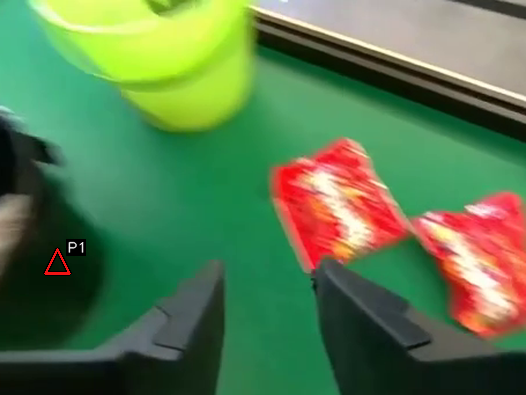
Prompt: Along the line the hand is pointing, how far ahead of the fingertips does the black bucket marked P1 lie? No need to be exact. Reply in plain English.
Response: To be level with the black bucket marked P1, the gripper must still advance 8 cm.

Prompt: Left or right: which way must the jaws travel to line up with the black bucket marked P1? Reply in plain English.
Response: Compared with the jaws, the black bucket marked P1 is off to the left.

